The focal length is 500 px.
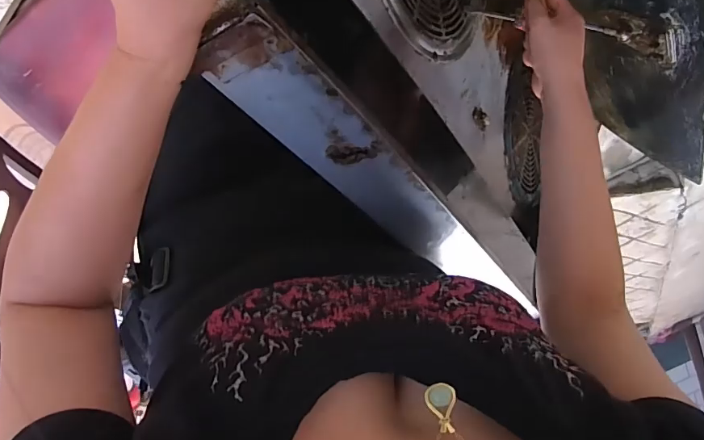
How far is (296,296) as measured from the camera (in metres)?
0.26

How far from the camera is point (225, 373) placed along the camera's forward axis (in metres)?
0.21

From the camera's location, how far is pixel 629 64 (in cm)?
56.3

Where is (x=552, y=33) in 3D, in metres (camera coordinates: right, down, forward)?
(0.183, -0.161, 0.398)

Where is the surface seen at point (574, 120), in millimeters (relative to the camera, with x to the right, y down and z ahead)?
(195, -81, 396)

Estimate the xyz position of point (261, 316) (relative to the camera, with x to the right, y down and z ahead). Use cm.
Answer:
(-4.5, 5.0, 24.8)

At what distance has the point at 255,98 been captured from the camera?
0.27m

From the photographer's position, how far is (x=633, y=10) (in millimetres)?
455

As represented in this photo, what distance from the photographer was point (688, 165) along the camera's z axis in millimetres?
626

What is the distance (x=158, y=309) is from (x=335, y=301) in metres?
0.23

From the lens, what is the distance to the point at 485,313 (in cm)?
26.7

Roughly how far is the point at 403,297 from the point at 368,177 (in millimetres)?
99

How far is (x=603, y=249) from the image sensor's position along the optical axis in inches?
15.29

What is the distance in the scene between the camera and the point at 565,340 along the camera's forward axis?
0.38 meters
